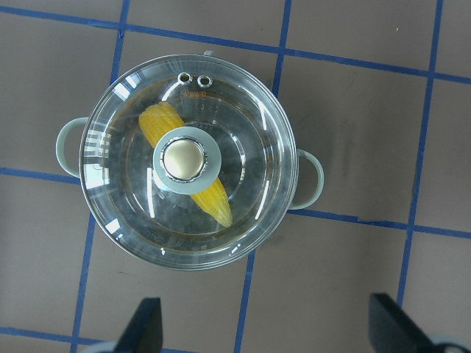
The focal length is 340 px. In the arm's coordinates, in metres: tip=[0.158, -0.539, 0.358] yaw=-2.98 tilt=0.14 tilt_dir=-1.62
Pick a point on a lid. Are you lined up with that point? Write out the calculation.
Lid: pixel (246, 129)
Going straight down, the gripper lands at: (242, 236)
Gap right in the image ≈ 0.008 m
Gap up in the image ≈ 0.130 m
Image right, in the arm's axes = (cos(yaw), sin(yaw)) = (cos(-2.98), sin(-2.98)) = (-0.987, -0.161)
Image up, in the arm's axes = (-sin(yaw), cos(yaw)) = (0.161, -0.987)
Move = gap right × image right + gap up × image up = 0.008 × (-0.987, -0.161) + 0.130 × (0.161, -0.987) = (0.013, -0.130) m
Target = tip + move = (0.158, -0.539) + (0.013, -0.130) = (0.171, -0.669) m
Length of the move = √(0.013² + (-0.130)²) = 0.131 m
Lined up (within 0.02 m)? 0.131 ≥ 0.02, so no
